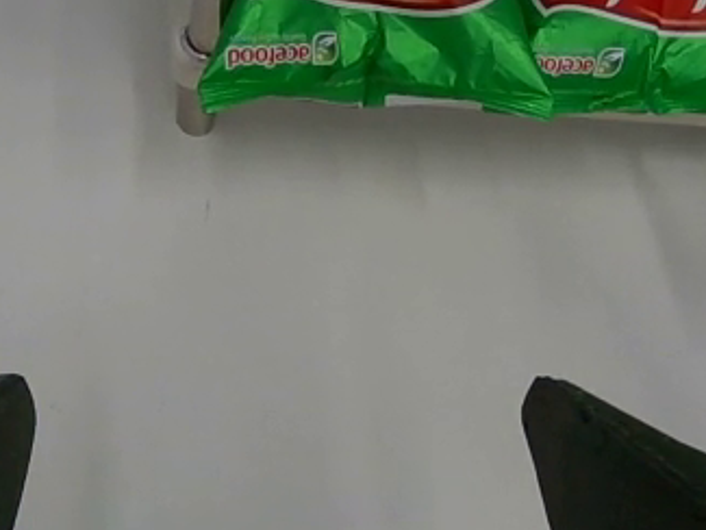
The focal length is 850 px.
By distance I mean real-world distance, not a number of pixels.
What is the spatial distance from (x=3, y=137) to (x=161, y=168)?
89 mm

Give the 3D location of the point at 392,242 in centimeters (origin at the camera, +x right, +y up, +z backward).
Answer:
(2.2, 1.3, -50.0)

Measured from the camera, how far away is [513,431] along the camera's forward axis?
0.459 meters

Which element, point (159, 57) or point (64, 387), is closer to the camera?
point (64, 387)

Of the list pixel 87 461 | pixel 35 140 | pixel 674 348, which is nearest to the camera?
pixel 87 461

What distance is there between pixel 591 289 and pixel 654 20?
0.158 metres

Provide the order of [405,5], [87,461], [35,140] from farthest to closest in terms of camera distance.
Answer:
[35,140] > [405,5] > [87,461]

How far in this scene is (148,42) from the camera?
525 mm

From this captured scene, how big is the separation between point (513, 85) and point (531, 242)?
5.24 inches

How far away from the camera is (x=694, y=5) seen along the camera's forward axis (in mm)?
467

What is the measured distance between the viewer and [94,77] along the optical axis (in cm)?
50.0

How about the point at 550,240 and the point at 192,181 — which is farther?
the point at 550,240

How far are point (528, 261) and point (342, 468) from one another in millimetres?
183

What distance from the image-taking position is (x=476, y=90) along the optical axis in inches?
16.76

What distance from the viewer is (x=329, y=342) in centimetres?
45.5

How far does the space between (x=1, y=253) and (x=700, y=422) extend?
15.75 inches

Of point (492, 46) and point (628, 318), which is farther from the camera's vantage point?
point (628, 318)

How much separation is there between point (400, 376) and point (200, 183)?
0.517ft

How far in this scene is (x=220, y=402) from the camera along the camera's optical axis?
16.52 inches

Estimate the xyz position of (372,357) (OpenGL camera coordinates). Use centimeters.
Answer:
(1.0, -5.0, -45.8)

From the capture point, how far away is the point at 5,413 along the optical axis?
0.131 metres

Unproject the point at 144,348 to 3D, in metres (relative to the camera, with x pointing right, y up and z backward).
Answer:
(-0.106, -0.042, -0.422)

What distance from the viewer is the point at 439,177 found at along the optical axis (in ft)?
1.757
